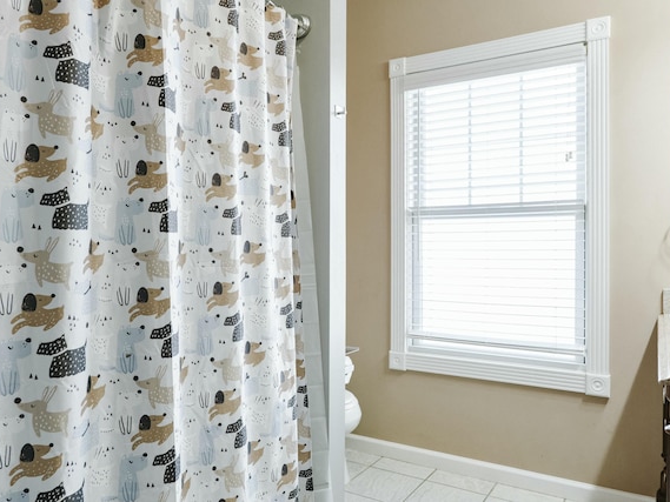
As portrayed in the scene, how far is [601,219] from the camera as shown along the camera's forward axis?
229cm

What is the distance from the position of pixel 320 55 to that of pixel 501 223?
4.40ft

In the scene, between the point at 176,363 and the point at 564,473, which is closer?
the point at 176,363

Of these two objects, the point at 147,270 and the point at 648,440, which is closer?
the point at 147,270

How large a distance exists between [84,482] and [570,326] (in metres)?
2.14

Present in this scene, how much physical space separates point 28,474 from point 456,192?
7.48 ft

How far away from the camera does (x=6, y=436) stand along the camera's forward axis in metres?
0.87

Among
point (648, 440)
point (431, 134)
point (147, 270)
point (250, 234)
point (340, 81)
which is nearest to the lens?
point (147, 270)

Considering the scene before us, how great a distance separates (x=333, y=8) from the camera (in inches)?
67.3

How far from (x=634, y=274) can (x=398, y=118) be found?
1436mm

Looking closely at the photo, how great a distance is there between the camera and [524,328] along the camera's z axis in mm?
2482

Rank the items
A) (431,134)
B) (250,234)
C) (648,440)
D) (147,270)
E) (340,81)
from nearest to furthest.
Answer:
(147,270)
(250,234)
(340,81)
(648,440)
(431,134)

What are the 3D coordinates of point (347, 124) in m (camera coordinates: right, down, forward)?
(0.08, -0.77, 3.00)

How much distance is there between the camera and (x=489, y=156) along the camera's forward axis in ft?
8.46

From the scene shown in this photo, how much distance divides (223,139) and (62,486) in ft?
2.75

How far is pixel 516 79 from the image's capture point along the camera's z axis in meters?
2.51

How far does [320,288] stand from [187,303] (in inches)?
22.9

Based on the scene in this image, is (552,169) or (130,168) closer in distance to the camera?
(130,168)

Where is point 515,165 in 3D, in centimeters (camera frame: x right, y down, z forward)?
(92, -44, 252)

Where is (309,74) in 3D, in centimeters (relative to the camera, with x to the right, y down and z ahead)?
(-9, -62, 175)

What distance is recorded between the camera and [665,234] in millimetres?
2156

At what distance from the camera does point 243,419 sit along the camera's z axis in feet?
4.30

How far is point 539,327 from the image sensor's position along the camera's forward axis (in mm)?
2444
